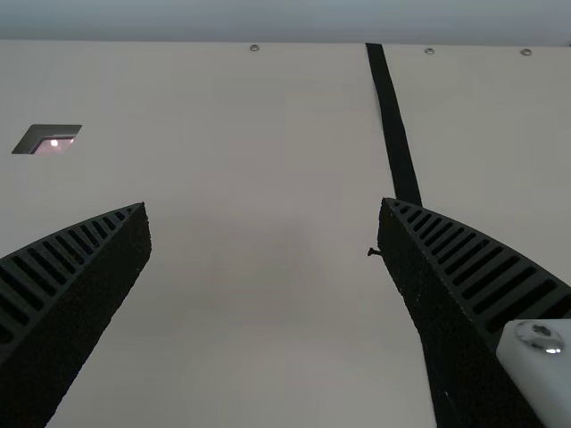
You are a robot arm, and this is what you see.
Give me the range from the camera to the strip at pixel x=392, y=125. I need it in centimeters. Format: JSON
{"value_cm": 40.6}

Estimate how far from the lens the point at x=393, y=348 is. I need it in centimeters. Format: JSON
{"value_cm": 25.6}

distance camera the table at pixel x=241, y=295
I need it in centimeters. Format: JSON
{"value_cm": 28.2}

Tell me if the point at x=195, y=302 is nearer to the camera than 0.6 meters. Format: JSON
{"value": true}

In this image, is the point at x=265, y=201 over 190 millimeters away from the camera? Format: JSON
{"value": true}

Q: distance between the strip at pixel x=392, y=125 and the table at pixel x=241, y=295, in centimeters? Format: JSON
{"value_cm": 26.3}

